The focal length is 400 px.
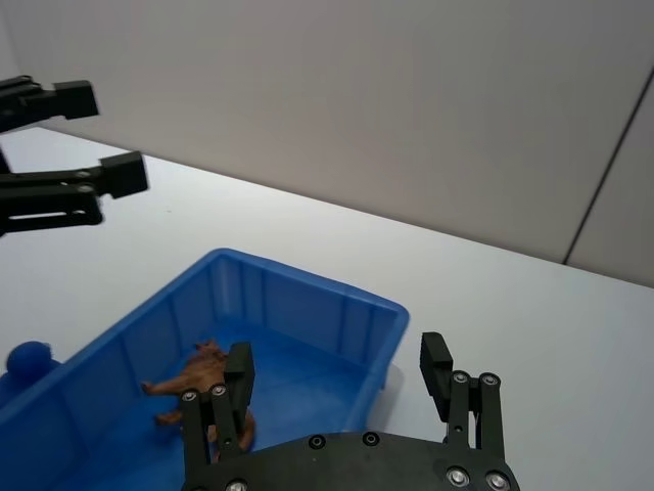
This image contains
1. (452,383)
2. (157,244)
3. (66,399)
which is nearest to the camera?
(452,383)

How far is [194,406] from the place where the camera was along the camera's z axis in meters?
0.135

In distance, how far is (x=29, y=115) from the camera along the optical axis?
0.214 metres

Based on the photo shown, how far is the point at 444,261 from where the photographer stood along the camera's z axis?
1.601 feet

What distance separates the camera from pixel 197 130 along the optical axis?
63.7 centimetres

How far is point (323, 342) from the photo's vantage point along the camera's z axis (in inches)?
13.85

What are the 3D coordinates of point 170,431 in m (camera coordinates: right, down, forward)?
(-0.112, 0.133, 0.286)

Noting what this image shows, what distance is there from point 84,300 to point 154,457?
0.200 metres

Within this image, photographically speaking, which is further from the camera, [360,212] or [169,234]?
[360,212]

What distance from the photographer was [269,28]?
51.5 centimetres

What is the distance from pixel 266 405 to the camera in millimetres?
311

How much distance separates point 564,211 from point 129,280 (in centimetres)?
49.9

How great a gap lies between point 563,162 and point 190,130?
530 mm

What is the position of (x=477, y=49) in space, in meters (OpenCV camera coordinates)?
(0.164, -0.213, 0.434)

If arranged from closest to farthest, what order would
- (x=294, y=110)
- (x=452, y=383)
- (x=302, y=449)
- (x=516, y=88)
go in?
1. (x=302, y=449)
2. (x=452, y=383)
3. (x=516, y=88)
4. (x=294, y=110)

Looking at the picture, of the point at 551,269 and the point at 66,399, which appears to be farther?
the point at 551,269

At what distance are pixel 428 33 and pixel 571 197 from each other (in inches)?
9.82

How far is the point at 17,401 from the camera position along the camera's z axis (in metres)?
0.222

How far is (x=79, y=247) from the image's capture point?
465 millimetres

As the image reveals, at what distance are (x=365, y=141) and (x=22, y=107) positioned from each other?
396mm

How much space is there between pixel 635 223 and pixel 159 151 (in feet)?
2.278

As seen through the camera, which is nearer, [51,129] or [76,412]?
[76,412]

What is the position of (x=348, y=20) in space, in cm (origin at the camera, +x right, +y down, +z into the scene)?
(2.7, -26.8, 47.6)
